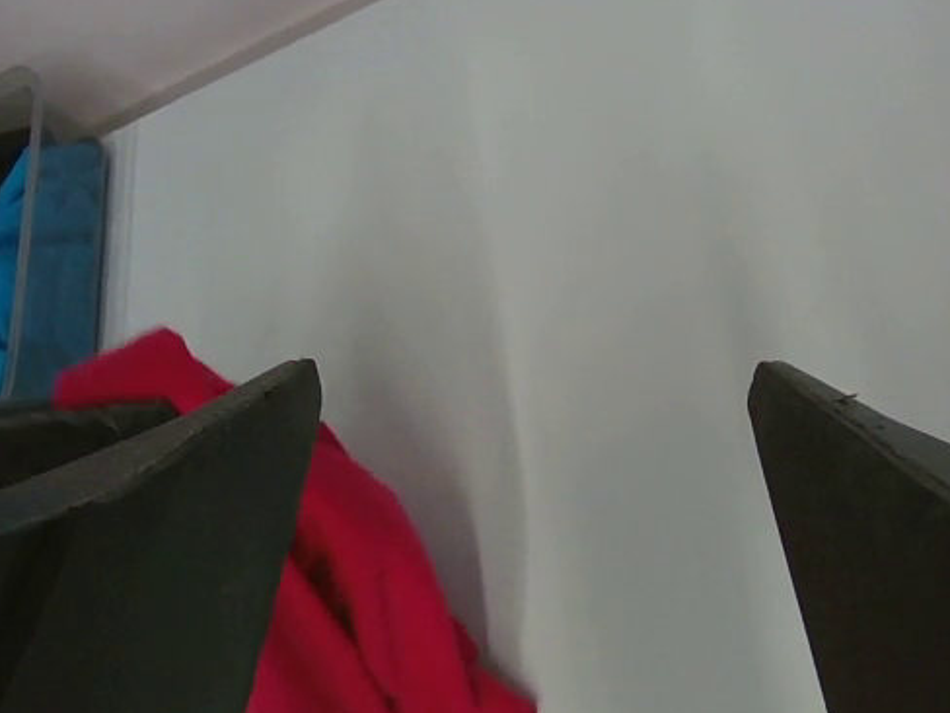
Euclidean distance to the red cloth at (366,667) from fingertips: 11 inches
